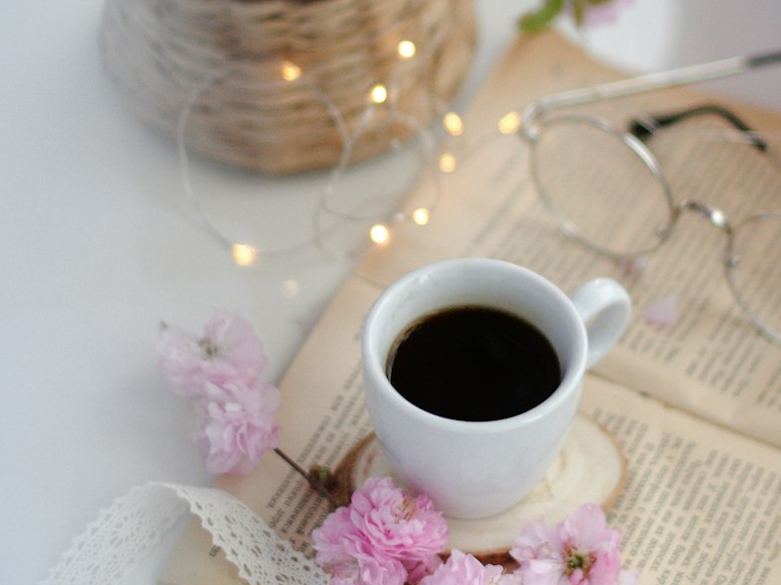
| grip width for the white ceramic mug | 6 cm |
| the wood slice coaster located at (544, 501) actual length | 8 cm |
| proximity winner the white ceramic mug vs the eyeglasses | the white ceramic mug |
